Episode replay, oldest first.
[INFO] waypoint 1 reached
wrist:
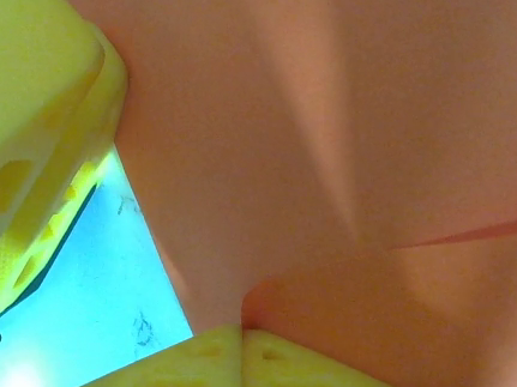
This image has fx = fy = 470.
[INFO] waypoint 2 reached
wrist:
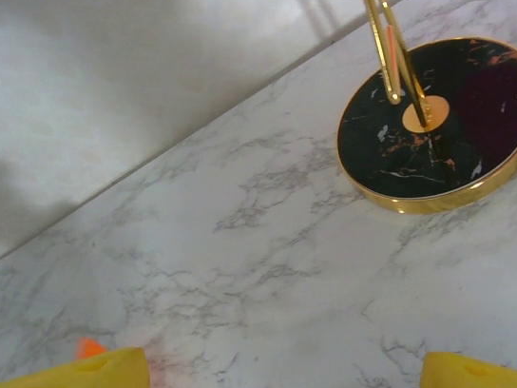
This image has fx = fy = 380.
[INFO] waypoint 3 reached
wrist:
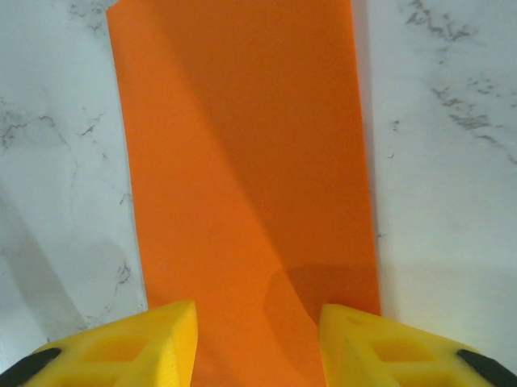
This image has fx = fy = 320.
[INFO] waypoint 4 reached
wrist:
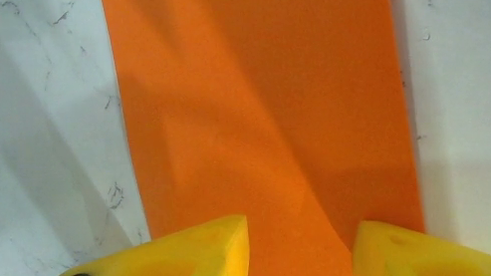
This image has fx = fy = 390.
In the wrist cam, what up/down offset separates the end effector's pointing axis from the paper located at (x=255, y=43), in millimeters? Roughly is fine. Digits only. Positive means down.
-40

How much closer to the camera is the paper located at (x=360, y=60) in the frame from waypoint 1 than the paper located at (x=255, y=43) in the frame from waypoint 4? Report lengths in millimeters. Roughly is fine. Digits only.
40

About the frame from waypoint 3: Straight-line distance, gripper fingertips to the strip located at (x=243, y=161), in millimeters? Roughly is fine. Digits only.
48

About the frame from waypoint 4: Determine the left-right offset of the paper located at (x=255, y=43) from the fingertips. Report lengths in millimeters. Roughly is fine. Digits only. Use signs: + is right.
-13

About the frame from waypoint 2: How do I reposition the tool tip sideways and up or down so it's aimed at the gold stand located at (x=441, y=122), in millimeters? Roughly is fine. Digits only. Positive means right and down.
+117, -25

